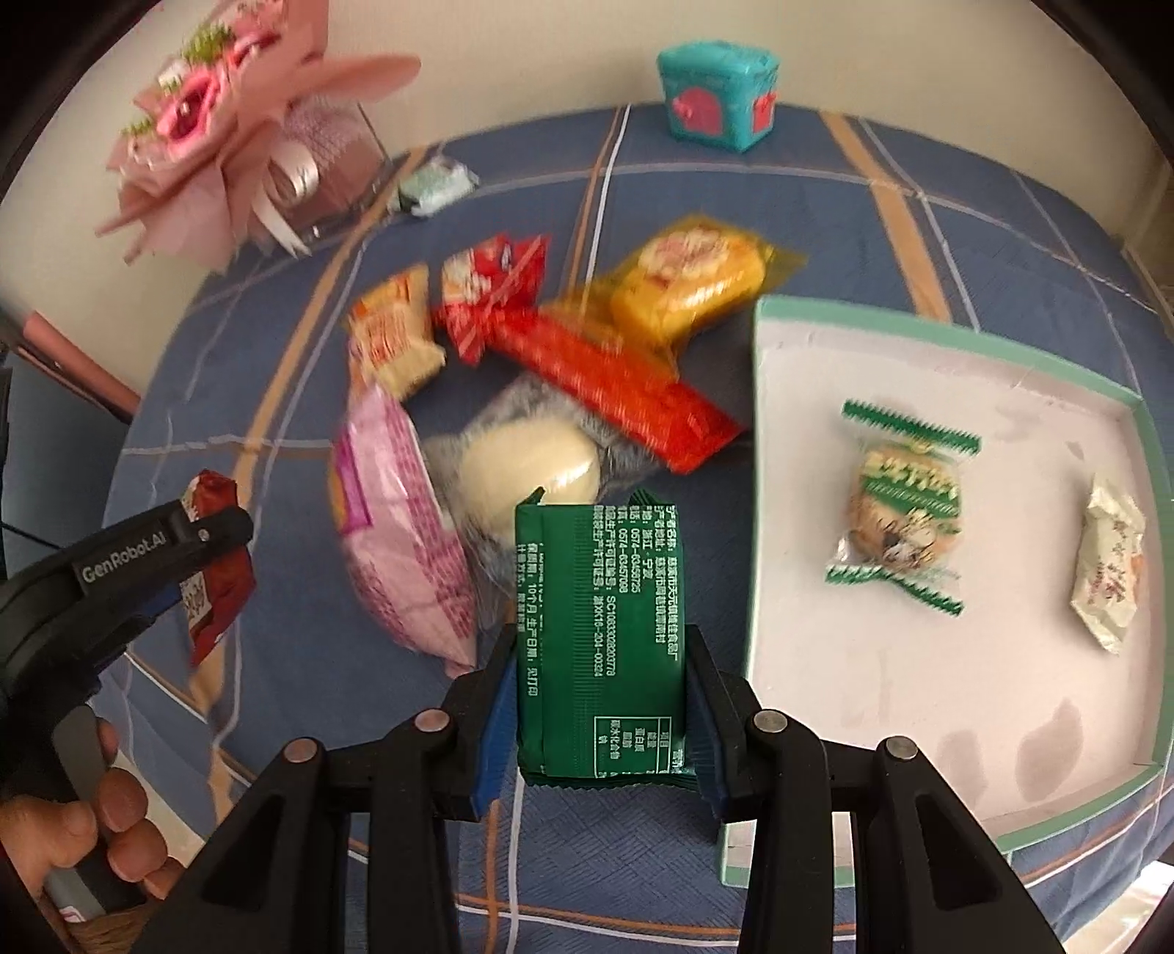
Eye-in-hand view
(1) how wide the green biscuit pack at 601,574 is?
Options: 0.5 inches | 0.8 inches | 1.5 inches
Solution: 1.5 inches
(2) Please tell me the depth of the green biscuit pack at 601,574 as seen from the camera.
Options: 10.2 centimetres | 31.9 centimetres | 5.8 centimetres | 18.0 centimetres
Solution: 10.2 centimetres
